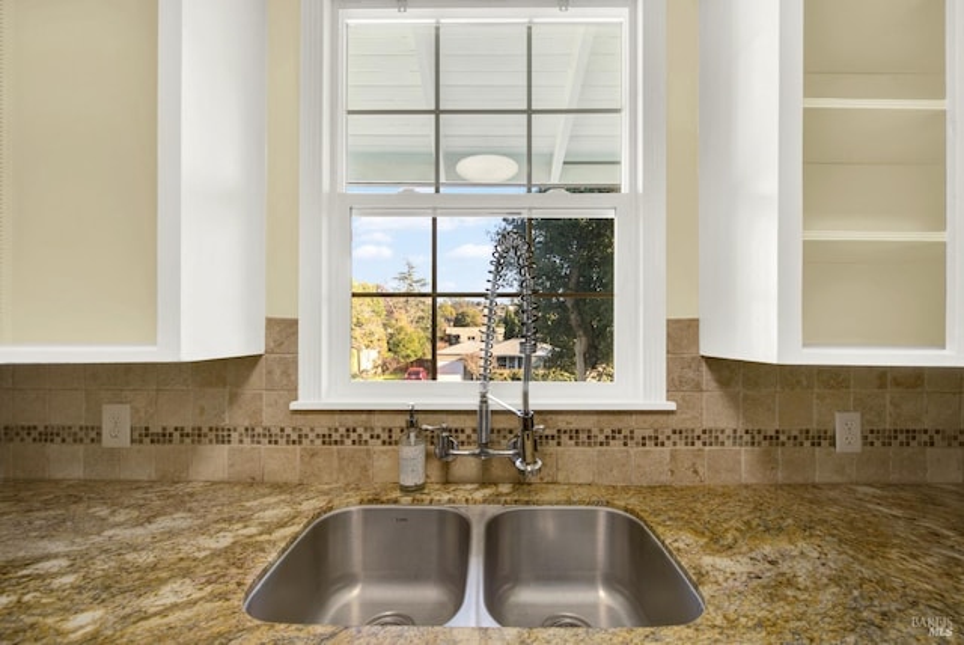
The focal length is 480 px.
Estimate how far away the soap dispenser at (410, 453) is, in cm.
133.6
